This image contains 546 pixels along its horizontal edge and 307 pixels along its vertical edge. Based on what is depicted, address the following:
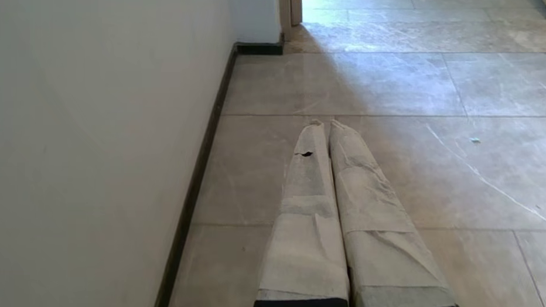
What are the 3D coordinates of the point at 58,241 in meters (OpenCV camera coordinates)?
(-0.262, 0.108, 0.483)

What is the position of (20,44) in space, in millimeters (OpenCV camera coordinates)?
(-267, -115, 418)

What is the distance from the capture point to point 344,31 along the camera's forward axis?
61.35 inches

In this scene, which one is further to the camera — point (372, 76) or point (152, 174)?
point (372, 76)

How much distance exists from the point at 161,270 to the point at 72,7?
20.51 inches

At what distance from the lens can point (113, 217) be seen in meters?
0.609

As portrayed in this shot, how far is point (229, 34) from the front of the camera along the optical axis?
4.507 feet

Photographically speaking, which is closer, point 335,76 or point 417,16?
point 335,76

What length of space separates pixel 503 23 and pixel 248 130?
3.864ft

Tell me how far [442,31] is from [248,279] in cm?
125.8

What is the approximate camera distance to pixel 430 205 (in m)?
0.922

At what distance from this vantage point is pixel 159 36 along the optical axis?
30.56 inches

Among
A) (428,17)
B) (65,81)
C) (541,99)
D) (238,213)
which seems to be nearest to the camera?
(65,81)

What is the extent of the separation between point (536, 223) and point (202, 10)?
100.0 cm

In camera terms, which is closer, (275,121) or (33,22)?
(33,22)

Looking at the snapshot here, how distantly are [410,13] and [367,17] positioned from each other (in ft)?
0.627

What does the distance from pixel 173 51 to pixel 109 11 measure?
0.876ft

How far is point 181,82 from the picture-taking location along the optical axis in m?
0.911

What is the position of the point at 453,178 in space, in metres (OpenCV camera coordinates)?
(0.472, 0.066, 0.976)

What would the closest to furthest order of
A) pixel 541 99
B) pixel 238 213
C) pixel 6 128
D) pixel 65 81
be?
pixel 6 128 → pixel 65 81 → pixel 238 213 → pixel 541 99

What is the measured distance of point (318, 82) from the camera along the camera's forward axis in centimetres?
132.2

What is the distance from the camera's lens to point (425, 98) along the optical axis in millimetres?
1217

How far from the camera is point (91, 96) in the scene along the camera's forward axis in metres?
0.549
